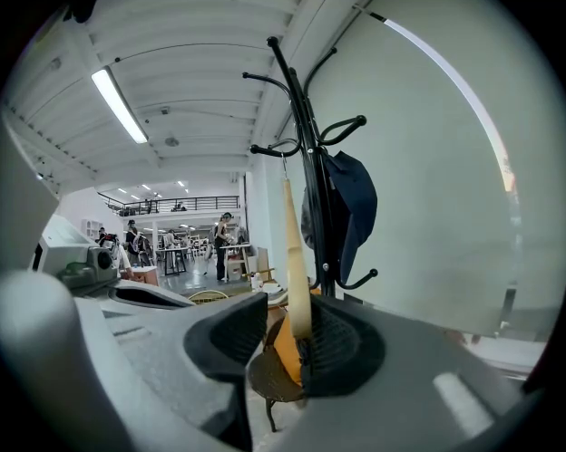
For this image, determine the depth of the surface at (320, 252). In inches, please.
Estimated at 10.3 inches.
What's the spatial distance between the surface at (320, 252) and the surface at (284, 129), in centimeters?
Estimated: 187.1 centimeters.
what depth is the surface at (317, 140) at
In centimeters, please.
27.2 centimeters or so.
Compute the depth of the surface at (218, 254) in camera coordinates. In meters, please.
It's roughly 2.890 meters from the lens.
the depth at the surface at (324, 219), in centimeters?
It's roughly 25.9 centimeters from the lens.
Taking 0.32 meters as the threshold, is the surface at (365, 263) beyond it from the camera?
Yes
